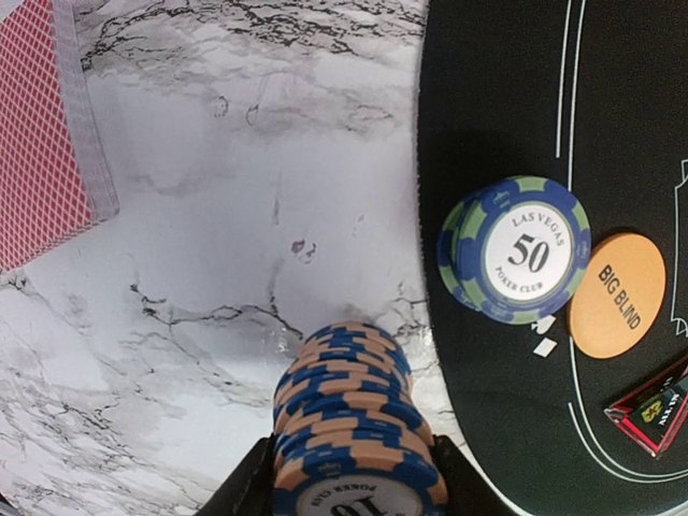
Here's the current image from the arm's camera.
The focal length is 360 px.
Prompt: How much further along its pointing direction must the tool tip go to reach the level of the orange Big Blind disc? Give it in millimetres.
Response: 30

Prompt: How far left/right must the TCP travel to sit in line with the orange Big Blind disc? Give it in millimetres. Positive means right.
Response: 96

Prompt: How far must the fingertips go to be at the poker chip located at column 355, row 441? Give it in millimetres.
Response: 34

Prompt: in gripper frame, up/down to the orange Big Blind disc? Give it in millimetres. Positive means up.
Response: 28

